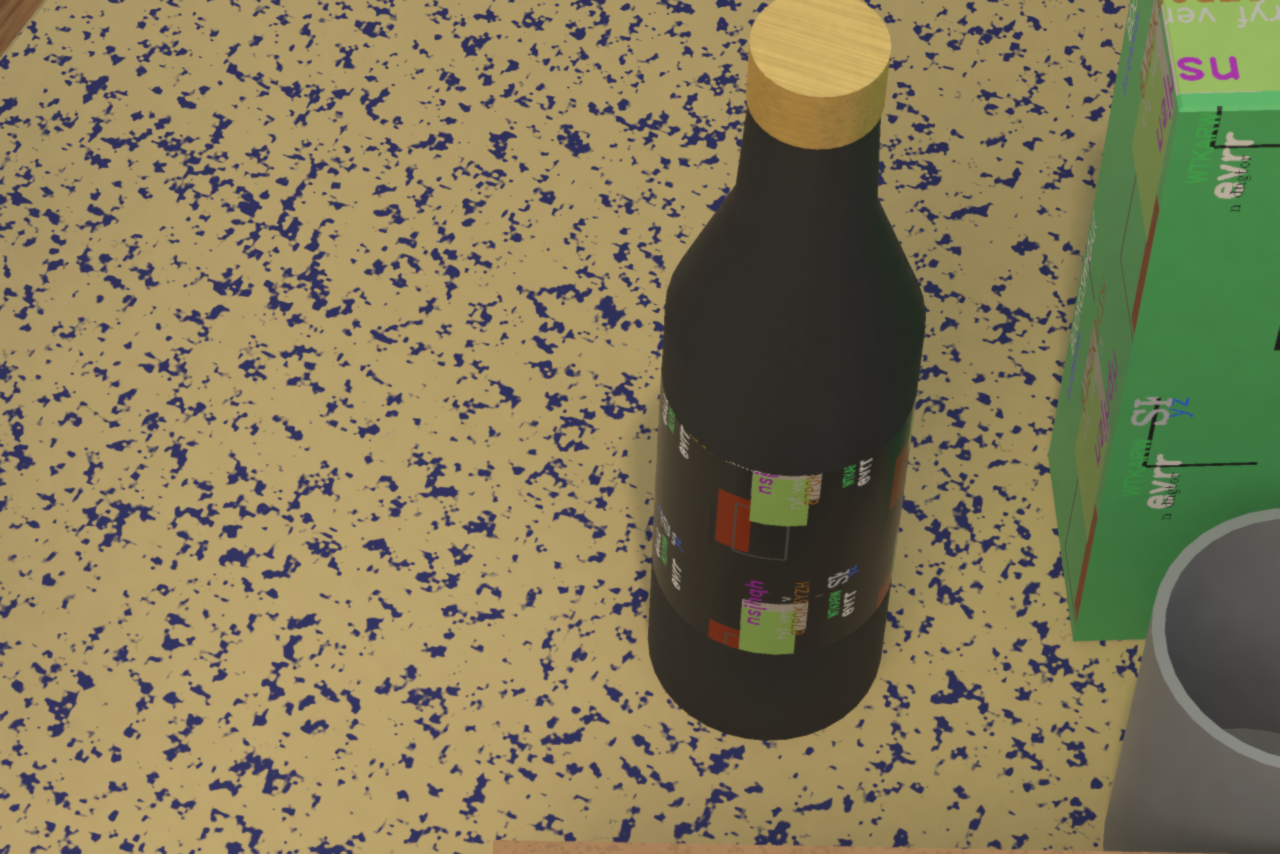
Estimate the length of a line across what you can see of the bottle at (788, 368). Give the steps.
Physical size ≈ 5.9 cm
Edges: (662, 362), (918, 376)
Size in pixels = sqrt((918 - 662)^2 + (376 - 362)^2) = 256 px
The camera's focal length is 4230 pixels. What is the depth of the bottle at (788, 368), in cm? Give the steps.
Depth = focal length * physical size / size in pixels = 4230 * 5.9 / 256 = 97.5 cm
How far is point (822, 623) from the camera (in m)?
1.023
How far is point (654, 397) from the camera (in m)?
1.125
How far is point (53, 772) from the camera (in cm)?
105.2
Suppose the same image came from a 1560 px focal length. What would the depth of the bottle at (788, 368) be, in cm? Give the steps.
Depth = focal length * physical size / size in pixels = 1560 * 5.9 / 256 = 36.0 cm
